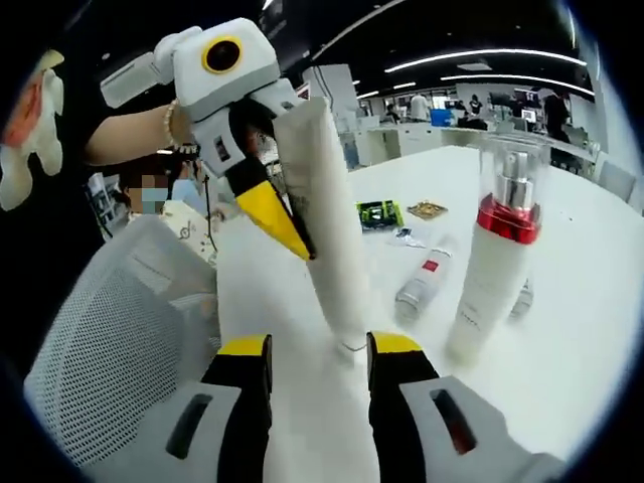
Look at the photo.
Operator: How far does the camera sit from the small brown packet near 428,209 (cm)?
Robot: It's roughly 36.6cm from the lens.
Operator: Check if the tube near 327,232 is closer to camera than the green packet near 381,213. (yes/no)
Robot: Yes
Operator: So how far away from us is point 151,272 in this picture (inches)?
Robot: I'd say 9.6in.
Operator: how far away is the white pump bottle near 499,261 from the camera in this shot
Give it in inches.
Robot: 3.1in.
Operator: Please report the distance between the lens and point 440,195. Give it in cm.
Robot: That's 40.7cm.
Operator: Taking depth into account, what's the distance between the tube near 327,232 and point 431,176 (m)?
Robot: roughly 0.561m
